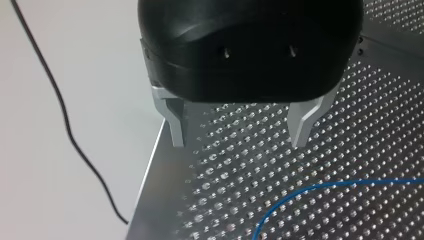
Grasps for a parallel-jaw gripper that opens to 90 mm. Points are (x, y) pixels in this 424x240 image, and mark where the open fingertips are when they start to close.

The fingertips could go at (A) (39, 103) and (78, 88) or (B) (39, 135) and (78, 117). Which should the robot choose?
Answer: A

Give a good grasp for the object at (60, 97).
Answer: [[41, 89], [66, 81]]

